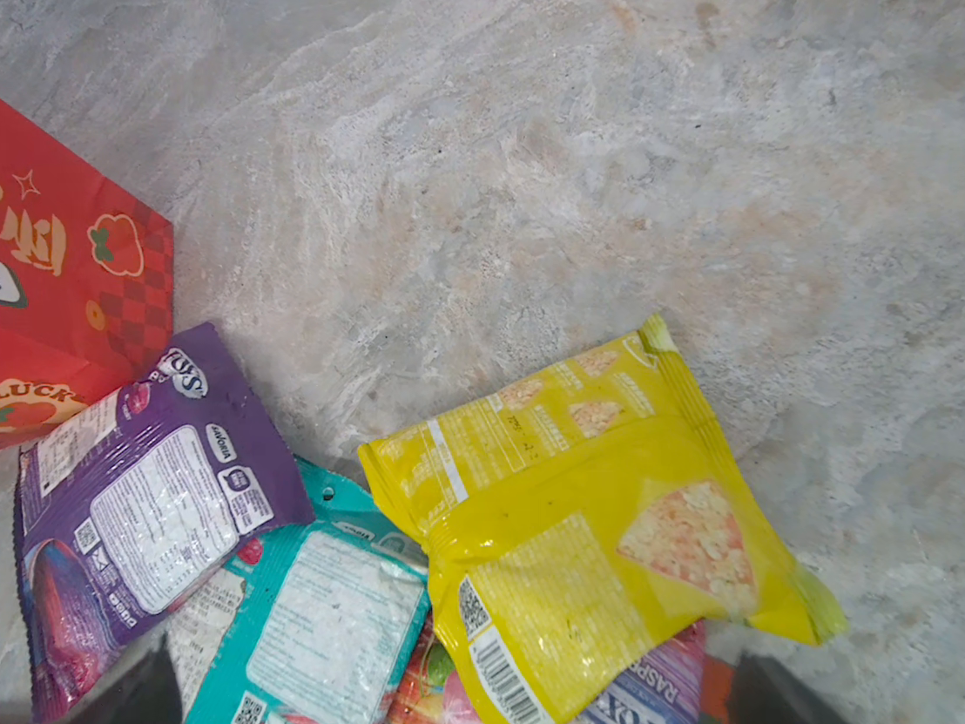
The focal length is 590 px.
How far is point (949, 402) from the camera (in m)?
0.228
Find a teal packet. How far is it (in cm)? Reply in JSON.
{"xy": [313, 654], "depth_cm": 22.7}
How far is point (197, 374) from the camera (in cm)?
29.3
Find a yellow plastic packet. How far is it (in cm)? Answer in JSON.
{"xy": [569, 495], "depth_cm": 20.0}
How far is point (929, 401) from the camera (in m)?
0.230
